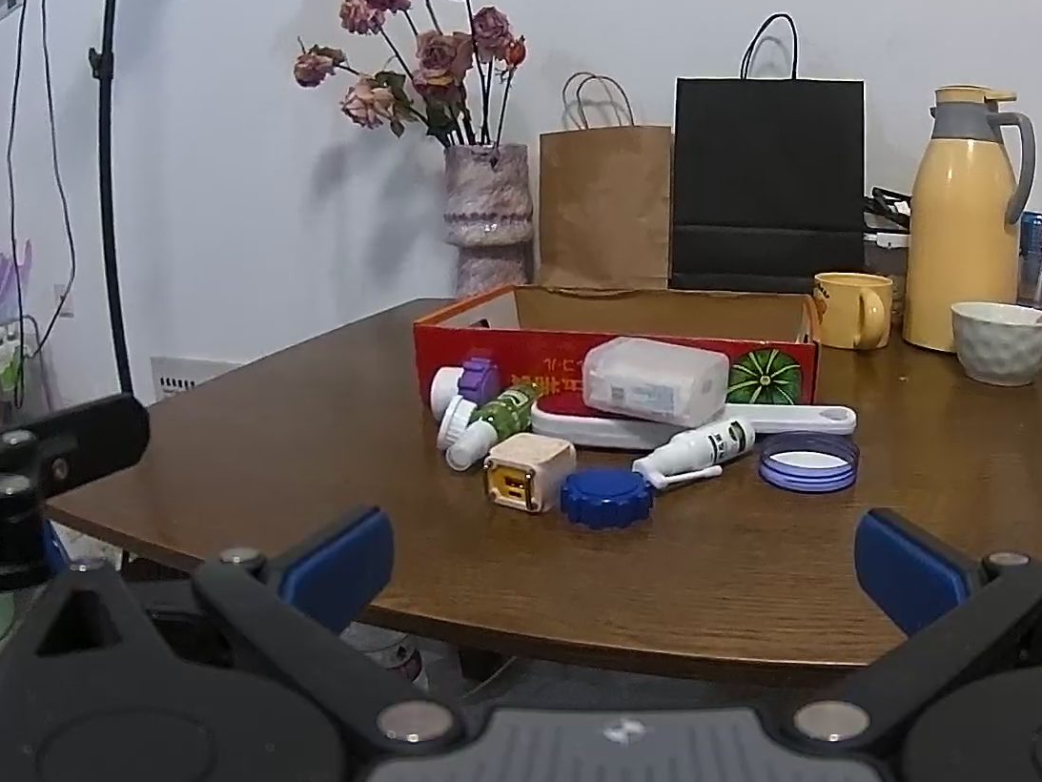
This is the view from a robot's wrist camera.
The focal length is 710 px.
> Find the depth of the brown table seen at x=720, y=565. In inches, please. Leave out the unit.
13.7
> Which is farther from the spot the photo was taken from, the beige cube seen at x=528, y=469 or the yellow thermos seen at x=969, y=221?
yellow thermos
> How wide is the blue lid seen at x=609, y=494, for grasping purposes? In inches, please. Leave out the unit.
2.1
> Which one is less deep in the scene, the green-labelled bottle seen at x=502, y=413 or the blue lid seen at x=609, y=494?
blue lid
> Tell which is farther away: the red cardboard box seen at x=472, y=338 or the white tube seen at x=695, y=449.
red cardboard box
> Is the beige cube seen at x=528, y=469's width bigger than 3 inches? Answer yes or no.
No
